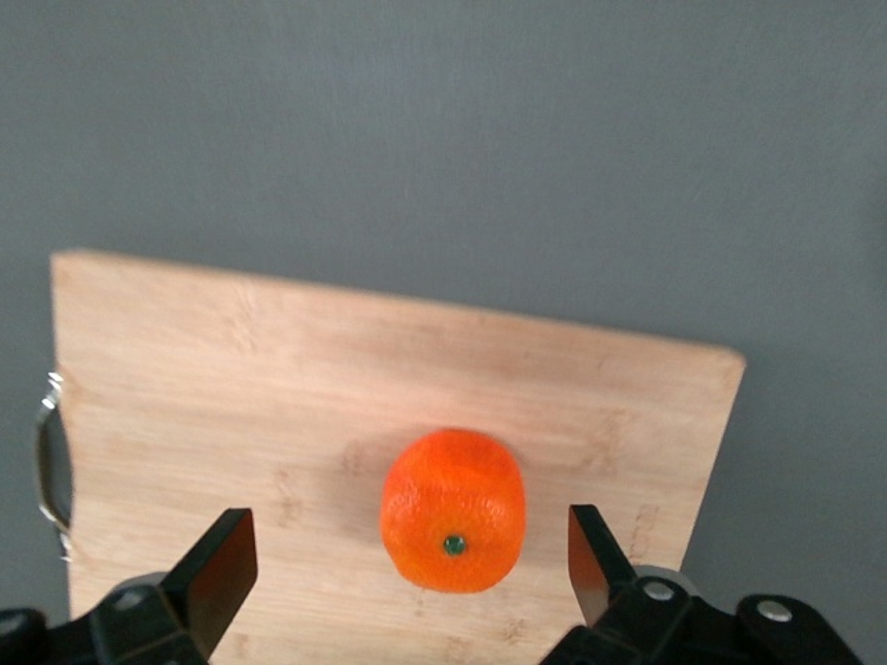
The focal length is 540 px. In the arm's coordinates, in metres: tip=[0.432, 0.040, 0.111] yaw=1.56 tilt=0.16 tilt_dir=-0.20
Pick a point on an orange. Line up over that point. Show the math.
Orange: pixel (453, 504)
Where the gripper would land: (432, 413)
Gap right in the picture ≈ 0.010 m
Gap up in the picture ≈ -0.022 m
Picture right, in the arm's axes = (cos(yaw), sin(yaw)) = (cos(1.56), sin(1.56)) = (0.011, 1.000)
Picture up, in the arm's axes = (-sin(yaw), cos(yaw)) = (-1.000, 0.011)
Move = gap right * picture right + gap up * picture up = 0.010 * (0.011, 1.000) + (-0.022) * (-1.000, 0.011) = (0.022, 0.010) m
Target = tip + move = (0.432, 0.040) + (0.022, 0.010) = (0.454, 0.050) m
Length of the move = sqrt(0.022^2 + 0.010^2) = 0.024 m
Lined up before moving (within 0.02 m)? 0.024 >= 0.02, so no
